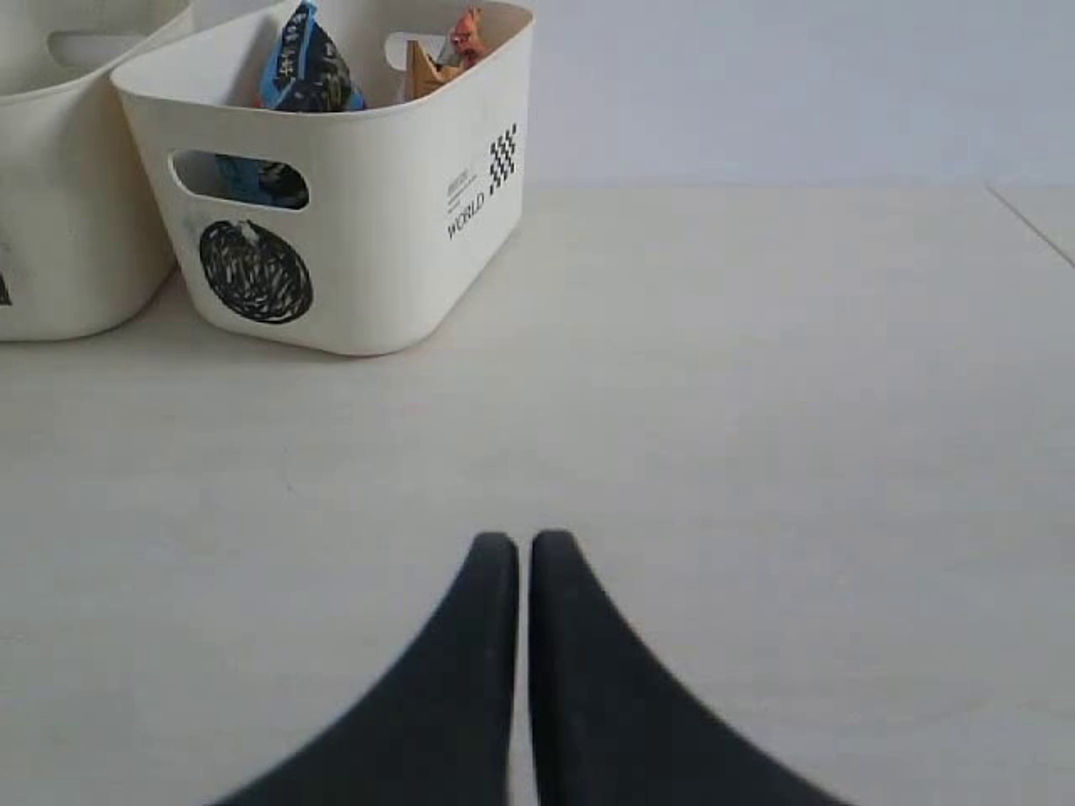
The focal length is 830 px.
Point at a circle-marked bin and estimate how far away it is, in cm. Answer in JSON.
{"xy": [360, 272], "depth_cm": 42.9}
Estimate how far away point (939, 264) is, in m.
0.56
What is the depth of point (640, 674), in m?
0.08
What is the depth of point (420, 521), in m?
0.37
